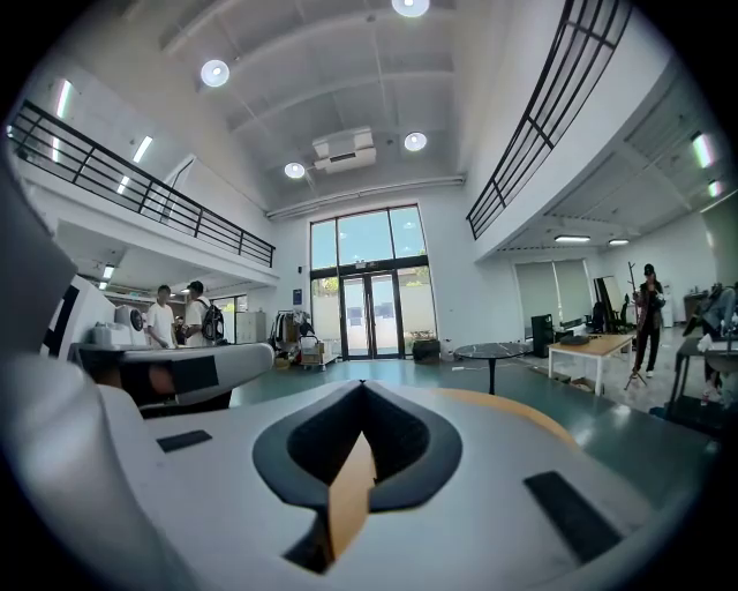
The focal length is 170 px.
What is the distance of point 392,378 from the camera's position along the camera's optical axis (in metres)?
3.03

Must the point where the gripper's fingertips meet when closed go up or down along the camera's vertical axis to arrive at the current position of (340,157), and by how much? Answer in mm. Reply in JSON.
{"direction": "up", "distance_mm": 3062}

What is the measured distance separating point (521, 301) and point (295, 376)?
5815 millimetres

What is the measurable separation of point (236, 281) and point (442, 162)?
7.32 metres

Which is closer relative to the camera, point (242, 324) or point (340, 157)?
point (340, 157)

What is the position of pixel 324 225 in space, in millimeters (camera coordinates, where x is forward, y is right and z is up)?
(5211, -1252, 2221)

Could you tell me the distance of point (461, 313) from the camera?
390.0cm

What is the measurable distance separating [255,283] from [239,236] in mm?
1532

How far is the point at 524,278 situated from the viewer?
3670mm

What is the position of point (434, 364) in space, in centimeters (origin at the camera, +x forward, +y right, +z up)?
(353.0, 153.4, -149.9)

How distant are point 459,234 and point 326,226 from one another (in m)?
3.87

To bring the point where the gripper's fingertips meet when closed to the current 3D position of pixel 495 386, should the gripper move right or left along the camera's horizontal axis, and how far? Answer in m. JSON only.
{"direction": "right", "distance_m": 1.961}

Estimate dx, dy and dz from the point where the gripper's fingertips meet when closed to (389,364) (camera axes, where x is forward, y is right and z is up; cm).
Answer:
(381.0, 59.3, -155.3)

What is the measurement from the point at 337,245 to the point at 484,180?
4.13 metres

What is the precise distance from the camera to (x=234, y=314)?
5481mm

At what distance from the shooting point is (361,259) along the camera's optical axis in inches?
190.20

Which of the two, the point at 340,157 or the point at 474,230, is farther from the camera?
the point at 474,230

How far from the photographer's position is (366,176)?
177.41 inches

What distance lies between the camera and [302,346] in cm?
386.2

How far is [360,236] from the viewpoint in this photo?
4.93 meters

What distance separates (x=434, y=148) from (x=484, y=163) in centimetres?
183.2

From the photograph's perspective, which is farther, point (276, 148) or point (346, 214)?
point (346, 214)

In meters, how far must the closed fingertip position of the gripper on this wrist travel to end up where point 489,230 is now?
4.06

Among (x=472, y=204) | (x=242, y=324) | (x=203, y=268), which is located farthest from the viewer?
(x=242, y=324)

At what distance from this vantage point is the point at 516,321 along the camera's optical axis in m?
3.54

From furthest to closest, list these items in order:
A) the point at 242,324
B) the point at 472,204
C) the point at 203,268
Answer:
the point at 242,324
the point at 472,204
the point at 203,268

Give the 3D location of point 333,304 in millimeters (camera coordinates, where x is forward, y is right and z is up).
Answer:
(4840, -856, -232)
